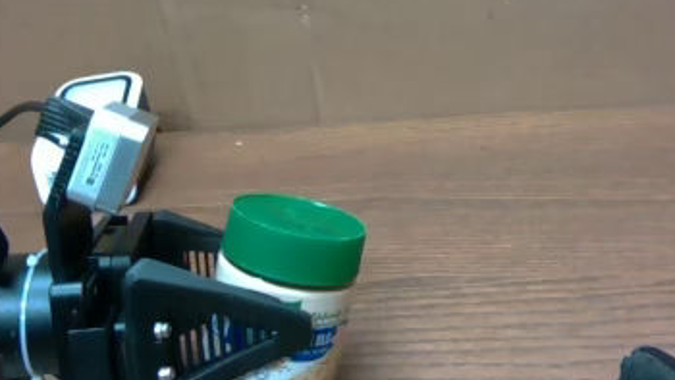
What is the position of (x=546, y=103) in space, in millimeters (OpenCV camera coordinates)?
(200, -84, 598)

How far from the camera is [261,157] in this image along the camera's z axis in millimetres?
602

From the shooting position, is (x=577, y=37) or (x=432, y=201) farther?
(x=577, y=37)

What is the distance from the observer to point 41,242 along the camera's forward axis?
0.519m

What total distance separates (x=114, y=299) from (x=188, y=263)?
6.2 cm

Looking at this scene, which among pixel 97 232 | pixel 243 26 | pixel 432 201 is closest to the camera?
pixel 97 232

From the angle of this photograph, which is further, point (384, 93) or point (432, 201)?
point (384, 93)

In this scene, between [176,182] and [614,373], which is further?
[176,182]

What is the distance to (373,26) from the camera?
59.3 centimetres

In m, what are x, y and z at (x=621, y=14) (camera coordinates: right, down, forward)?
(0.250, -0.155, 0.544)

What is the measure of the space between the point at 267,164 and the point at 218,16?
16.4 cm

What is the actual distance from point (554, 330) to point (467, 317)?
4.8cm

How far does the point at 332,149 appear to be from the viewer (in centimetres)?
59.7

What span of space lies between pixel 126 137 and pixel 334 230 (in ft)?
0.328

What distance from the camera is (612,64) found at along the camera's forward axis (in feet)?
1.864

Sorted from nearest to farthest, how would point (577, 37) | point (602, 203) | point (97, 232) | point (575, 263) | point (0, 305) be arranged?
point (0, 305) → point (97, 232) → point (575, 263) → point (602, 203) → point (577, 37)

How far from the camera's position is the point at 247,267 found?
0.272 meters

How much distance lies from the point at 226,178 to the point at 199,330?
1.053 feet

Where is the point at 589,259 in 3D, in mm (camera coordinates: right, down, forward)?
(160, 43, 404)

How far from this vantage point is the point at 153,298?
0.818 ft

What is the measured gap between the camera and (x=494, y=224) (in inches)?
17.74

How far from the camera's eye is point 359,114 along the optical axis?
25.35 inches

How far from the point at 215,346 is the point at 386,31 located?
1.325 feet
